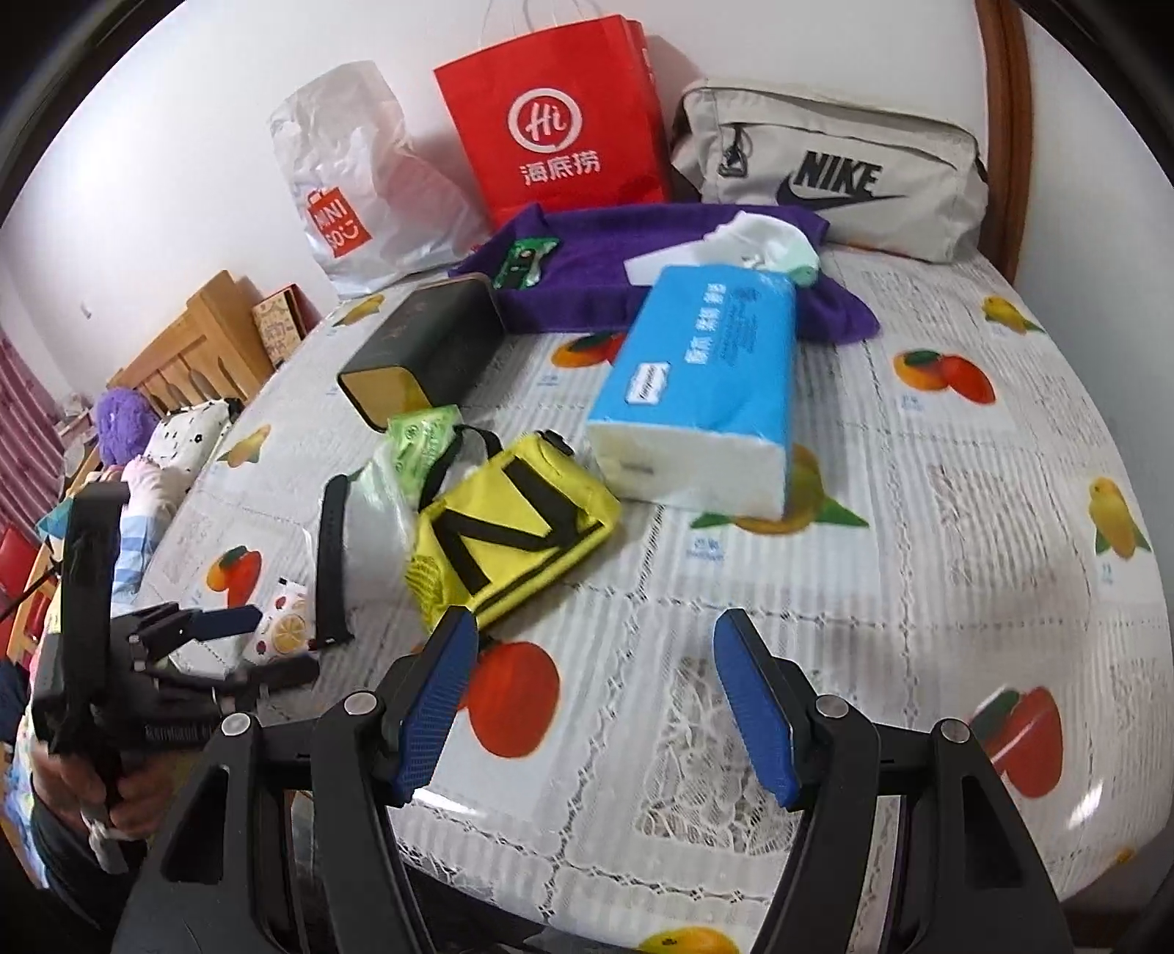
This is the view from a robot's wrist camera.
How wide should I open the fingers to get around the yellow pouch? 0.100 m
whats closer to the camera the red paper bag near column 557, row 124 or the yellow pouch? the yellow pouch
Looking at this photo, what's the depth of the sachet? 0.226 m
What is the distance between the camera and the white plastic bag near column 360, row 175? 0.371 m
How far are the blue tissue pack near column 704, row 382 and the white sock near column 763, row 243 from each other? 0.208 m
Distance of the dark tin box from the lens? 0.269 m
